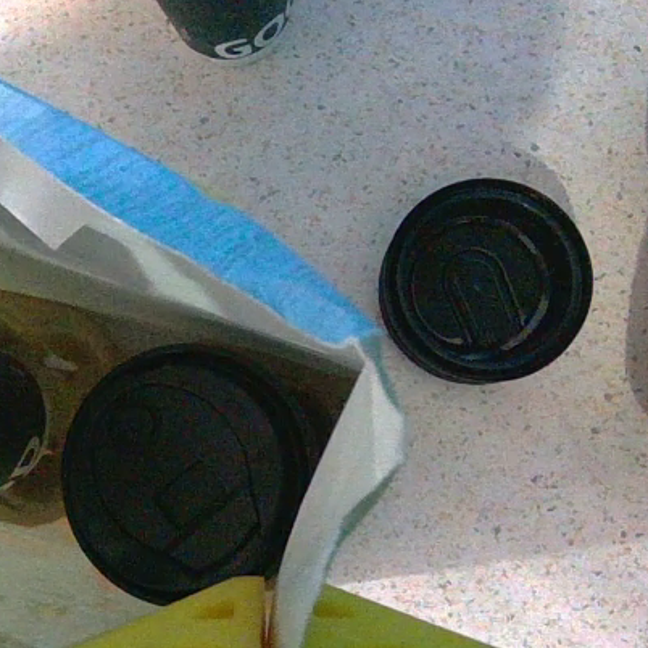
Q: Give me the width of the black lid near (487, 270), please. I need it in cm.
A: 9.0 centimetres
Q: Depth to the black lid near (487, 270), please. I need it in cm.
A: 29.1 centimetres
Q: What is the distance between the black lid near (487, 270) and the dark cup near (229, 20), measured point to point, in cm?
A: 16.5 centimetres
